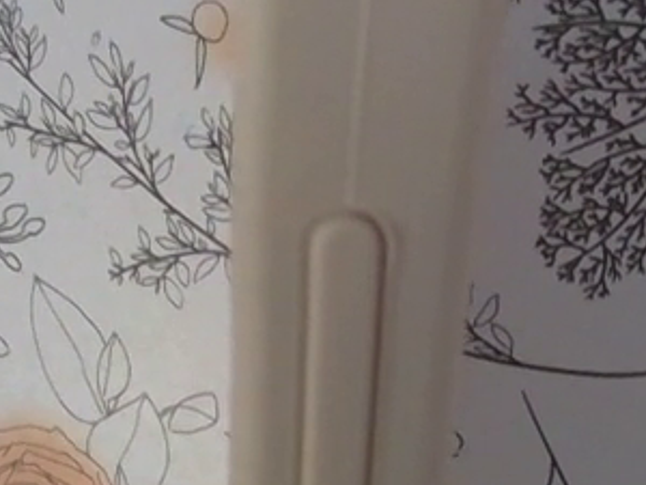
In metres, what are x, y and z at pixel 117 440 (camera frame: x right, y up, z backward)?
(-0.034, -0.033, -0.151)

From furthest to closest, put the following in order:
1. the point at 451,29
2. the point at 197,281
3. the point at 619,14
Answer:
the point at 197,281 > the point at 619,14 > the point at 451,29

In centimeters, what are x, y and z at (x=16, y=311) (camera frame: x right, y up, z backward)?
(-5.1, -1.2, -15.7)

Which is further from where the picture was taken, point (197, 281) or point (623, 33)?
point (197, 281)

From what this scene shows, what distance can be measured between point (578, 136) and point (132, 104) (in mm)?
68

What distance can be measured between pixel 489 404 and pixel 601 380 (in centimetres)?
1.6

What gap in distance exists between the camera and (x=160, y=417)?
147 mm

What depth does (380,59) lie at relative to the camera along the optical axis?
48 millimetres

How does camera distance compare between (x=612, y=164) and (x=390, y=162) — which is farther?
(x=612, y=164)

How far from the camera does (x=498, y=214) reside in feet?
0.405

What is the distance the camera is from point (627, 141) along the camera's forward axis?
11.6 centimetres

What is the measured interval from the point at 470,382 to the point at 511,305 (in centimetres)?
1.2

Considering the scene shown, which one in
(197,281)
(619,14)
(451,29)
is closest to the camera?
(451,29)

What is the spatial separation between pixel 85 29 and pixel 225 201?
3.6 cm

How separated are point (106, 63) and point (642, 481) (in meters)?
0.099

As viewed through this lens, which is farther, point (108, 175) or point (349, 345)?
point (108, 175)

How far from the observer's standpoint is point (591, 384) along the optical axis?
12.0 centimetres

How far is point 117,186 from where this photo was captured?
0.482ft

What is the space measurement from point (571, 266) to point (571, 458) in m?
0.026

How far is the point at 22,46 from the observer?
0.152 m

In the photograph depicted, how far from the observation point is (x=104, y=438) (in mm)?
152

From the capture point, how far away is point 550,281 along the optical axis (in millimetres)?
121

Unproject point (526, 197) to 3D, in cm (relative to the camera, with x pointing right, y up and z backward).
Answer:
(2.7, 0.6, -12.2)
